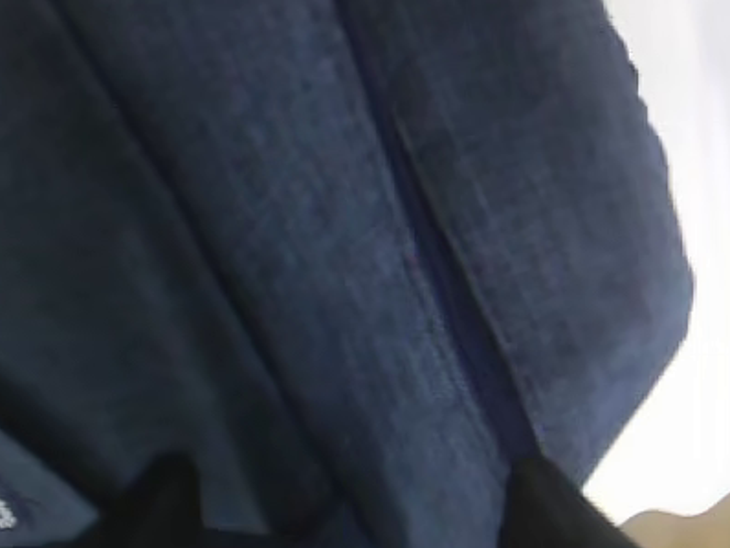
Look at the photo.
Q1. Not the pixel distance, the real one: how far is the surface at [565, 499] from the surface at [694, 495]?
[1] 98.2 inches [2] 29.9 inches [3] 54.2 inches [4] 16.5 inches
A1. [4]

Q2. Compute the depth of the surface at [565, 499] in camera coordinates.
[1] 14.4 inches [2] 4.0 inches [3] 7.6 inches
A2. [2]

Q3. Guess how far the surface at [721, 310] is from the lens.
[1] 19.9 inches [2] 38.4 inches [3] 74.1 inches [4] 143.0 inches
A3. [1]

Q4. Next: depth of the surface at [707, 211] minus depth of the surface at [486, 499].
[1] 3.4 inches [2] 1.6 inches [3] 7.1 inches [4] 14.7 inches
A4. [4]

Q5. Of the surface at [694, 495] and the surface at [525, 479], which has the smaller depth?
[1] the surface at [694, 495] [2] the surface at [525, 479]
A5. [2]

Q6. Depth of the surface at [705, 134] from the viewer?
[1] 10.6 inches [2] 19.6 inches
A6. [2]

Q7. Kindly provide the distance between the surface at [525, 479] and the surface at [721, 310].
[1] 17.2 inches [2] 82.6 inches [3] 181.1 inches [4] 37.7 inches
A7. [1]

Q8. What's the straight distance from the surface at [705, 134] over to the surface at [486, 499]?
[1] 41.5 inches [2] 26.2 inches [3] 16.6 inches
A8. [3]

